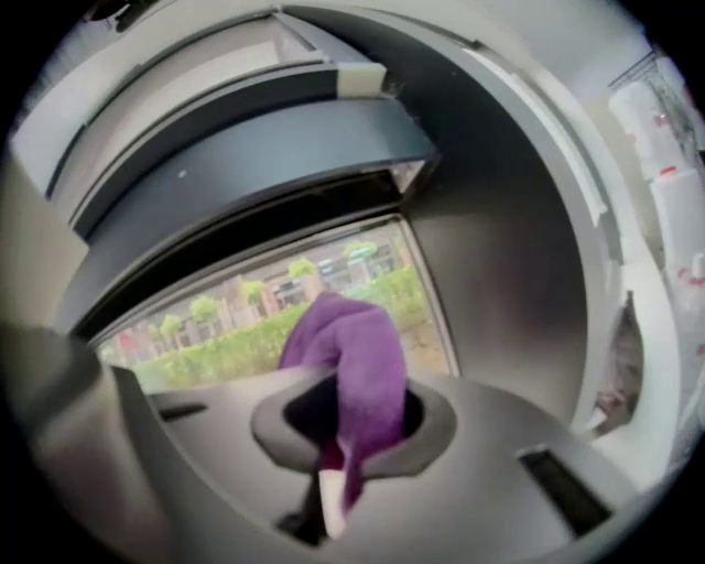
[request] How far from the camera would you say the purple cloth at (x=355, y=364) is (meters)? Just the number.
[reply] 0.075
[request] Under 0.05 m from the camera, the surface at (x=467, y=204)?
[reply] No
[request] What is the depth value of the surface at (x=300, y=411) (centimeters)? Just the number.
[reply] 6.1
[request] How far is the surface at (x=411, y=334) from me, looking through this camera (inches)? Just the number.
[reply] 6.6
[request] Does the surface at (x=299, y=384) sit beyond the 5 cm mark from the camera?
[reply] Yes
